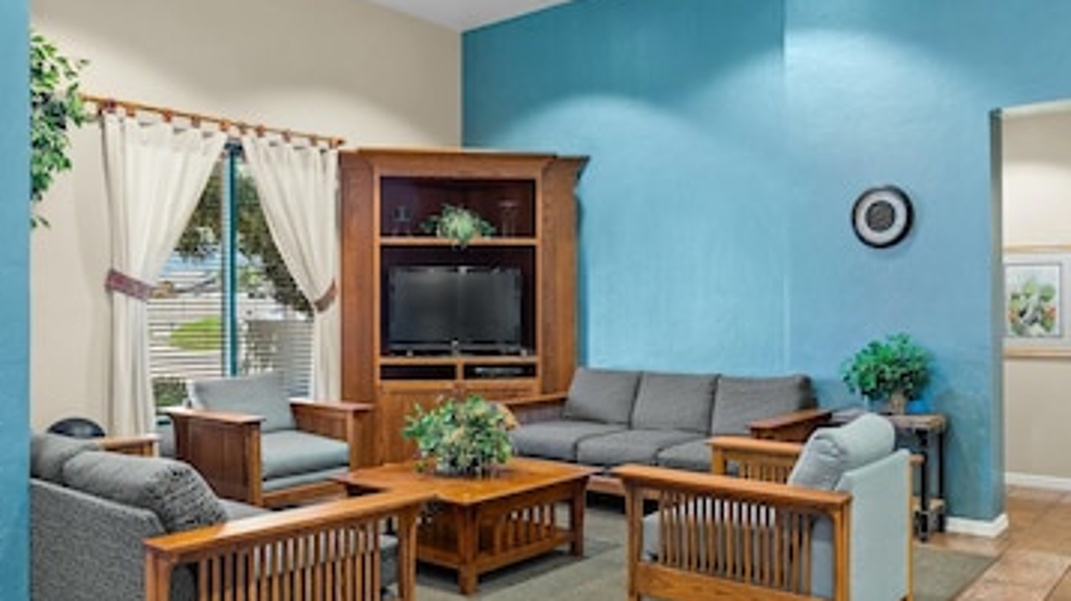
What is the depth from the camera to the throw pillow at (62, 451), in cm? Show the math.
Edge pixels: (29, 448), (100, 448)
Actual span parallel to the image plane ≈ 23.9 cm
Span in the image = 100 - 29 = 71 px
Focal length ≈ 910 px
Distance from the camera = focal length · actual span / span in the image = 910 · 23.9 / 71 = 306.3 cm
